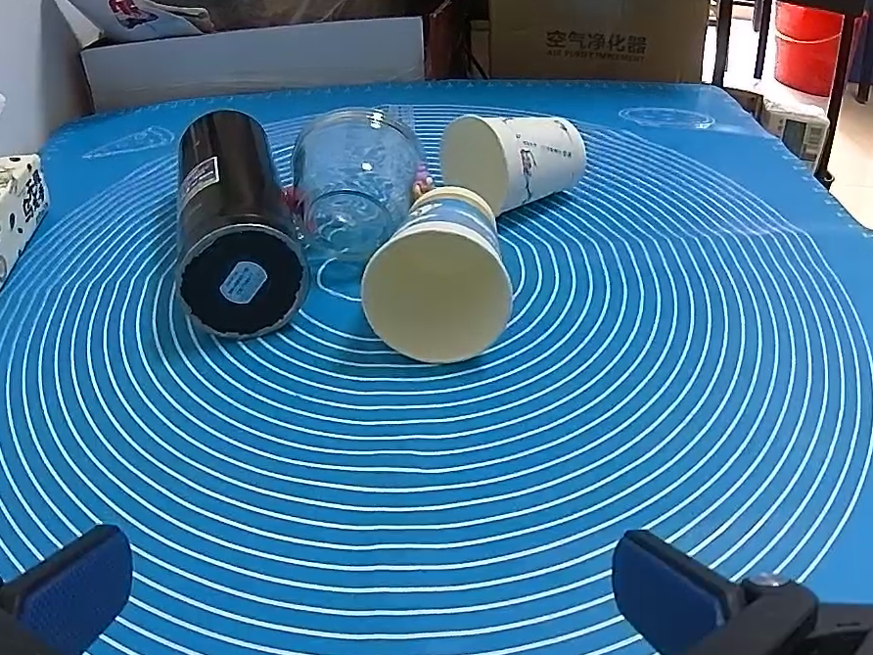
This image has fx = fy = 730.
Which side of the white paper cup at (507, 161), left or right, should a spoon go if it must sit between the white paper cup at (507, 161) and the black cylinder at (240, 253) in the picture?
left

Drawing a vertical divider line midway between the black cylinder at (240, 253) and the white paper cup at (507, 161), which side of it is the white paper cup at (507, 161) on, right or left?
right

